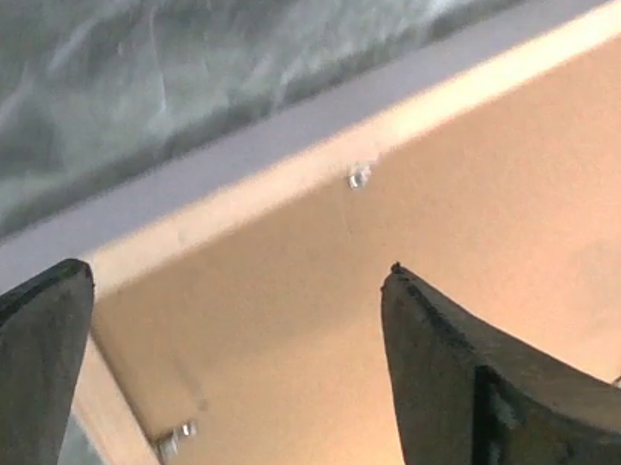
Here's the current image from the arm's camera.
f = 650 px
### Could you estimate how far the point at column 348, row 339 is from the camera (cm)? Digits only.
26.7

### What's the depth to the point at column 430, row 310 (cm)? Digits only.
11.4

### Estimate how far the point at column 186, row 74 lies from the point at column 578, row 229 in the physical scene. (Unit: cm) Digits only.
22.4

